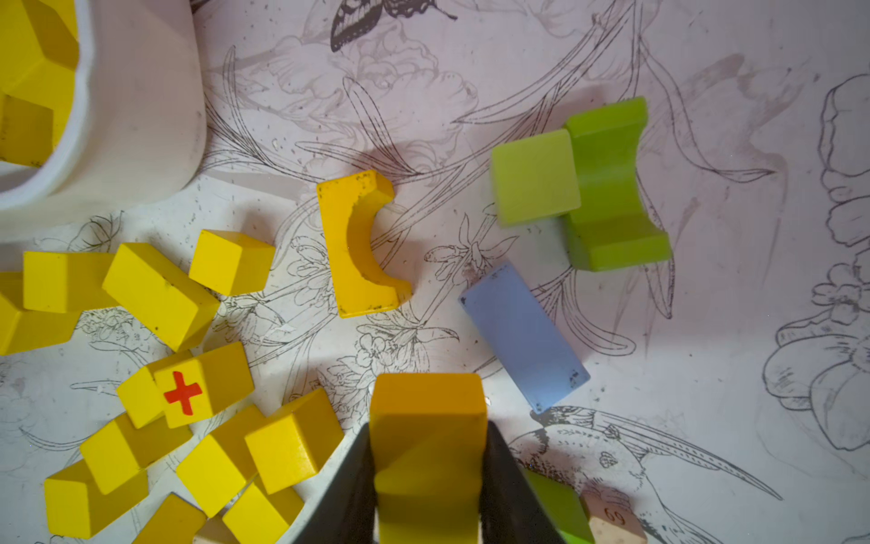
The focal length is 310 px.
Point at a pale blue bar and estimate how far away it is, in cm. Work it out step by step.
Location: (523, 337)
Edge pixels: (482, 278), (564, 397)
Apparent size = √((564 - 482)² + (397 - 278)²) = 145 px
Actual size ≈ 6.1 cm
Depth = focal length × actual size / apparent size = 310 × 6.1 / 145 = 13.0 cm
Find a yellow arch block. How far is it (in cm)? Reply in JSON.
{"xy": [358, 244], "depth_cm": 14.7}
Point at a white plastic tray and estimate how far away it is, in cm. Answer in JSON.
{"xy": [141, 117], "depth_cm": 13.2}
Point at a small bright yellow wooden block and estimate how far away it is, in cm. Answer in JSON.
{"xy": [429, 404], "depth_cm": 8.0}
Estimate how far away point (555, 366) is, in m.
0.136
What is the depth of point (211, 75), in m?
0.176
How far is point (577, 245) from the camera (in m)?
0.132
